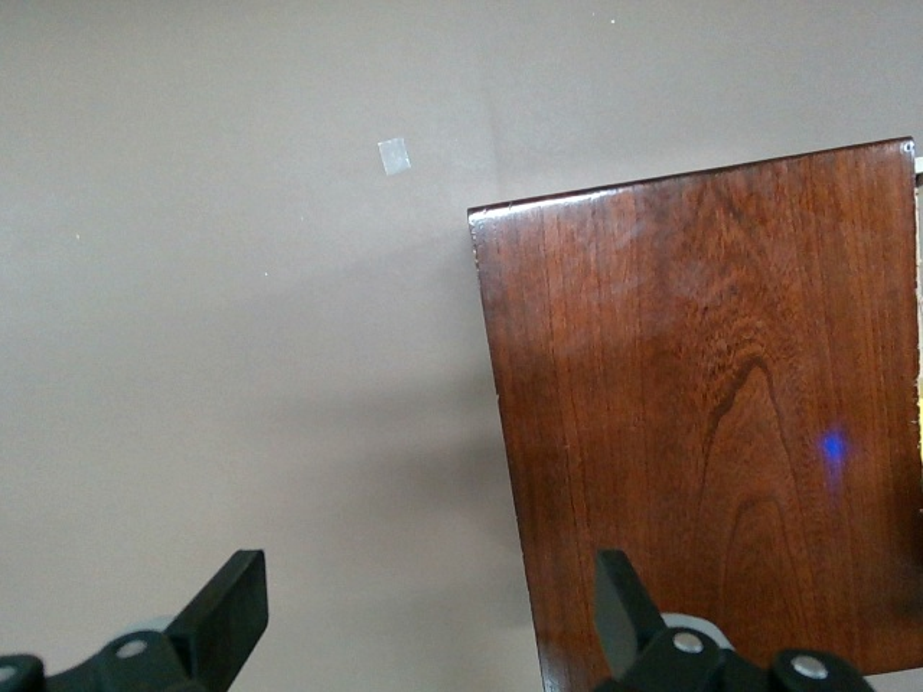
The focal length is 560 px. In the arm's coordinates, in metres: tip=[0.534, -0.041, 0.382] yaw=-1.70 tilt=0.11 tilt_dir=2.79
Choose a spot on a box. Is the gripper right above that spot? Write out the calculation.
Box: at (707, 405)
Spot straight below the gripper: (464, 342)
Error right in the picture ~ 0.152 m
Error up in the picture ~ -0.006 m
Picture right, in the arm's axes = (cos(yaw), sin(yaw)) = (cos(-1.70), sin(-1.70)) = (-0.129, -0.992)
Picture up, in the arm's axes = (-sin(yaw), cos(yaw)) = (0.992, -0.129)
Move = error right * picture right + error up * picture up = 0.152 * (-0.129, -0.992) + (-0.006) * (0.992, -0.129) = (-0.026, -0.150) m
Target = tip + move = (0.534, -0.041) + (-0.026, -0.150) = (0.508, -0.191) m
Distance to move = sqrt((-0.026)**2 + (-0.150)**2) = 0.152 m
Lined up (within 0.02 m)? 0.152 >= 0.02, so no
